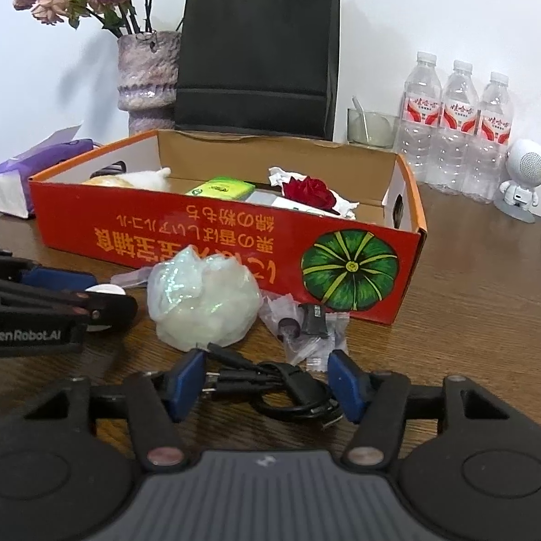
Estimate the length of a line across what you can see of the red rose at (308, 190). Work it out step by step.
Real span ≈ 5.2 cm
Edges: (284, 183), (335, 199)
Span in pixels = √((335 − 284)² + (199 − 183)²) = 53 px
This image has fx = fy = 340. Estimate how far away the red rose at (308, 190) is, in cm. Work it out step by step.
Distance = focal length × real span / span in pixels = 340 × 5.2 / 53 = 33.4 cm
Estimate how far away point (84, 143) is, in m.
0.410
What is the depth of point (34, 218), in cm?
35.3
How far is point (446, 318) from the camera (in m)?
0.231
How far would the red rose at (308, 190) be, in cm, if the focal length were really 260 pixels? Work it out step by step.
Distance = focal length × real span / span in pixels = 260 × 5.2 / 53 = 25.5 cm
